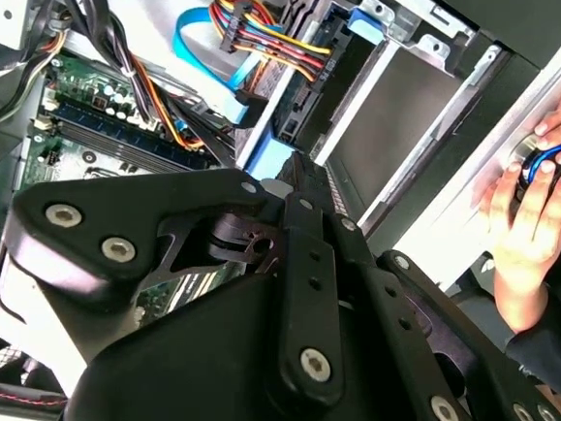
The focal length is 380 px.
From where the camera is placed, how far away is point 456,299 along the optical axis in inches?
28.15

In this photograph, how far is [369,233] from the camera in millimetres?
230

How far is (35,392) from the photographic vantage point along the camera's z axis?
304 millimetres

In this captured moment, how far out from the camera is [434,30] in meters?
0.180

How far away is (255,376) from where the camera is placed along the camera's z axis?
0.217 ft

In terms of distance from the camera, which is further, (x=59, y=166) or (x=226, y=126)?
(x=59, y=166)

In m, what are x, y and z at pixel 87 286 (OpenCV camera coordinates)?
(-0.033, 0.013, 0.066)

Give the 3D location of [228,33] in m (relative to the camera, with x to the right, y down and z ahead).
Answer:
(-0.025, -0.084, 0.180)

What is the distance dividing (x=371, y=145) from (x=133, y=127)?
20.0 cm

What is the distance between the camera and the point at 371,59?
0.192m

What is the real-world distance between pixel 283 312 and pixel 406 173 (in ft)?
0.530

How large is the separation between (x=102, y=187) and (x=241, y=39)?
128mm

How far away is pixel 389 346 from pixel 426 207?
0.158 meters

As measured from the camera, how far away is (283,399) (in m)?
0.061

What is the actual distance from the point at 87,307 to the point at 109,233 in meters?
0.014

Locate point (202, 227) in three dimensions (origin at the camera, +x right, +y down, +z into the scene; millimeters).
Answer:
(-21, 5, 106)

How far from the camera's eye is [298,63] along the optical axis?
18.4 centimetres

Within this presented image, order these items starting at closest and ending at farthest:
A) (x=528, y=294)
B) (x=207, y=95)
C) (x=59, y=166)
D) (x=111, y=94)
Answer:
(x=207, y=95), (x=111, y=94), (x=59, y=166), (x=528, y=294)

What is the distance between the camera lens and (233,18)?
17.5 cm

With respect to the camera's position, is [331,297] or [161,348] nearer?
[161,348]

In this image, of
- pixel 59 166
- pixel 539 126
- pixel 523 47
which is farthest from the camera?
pixel 539 126

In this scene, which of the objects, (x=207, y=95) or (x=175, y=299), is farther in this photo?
(x=175, y=299)

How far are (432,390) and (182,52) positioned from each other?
14.4cm
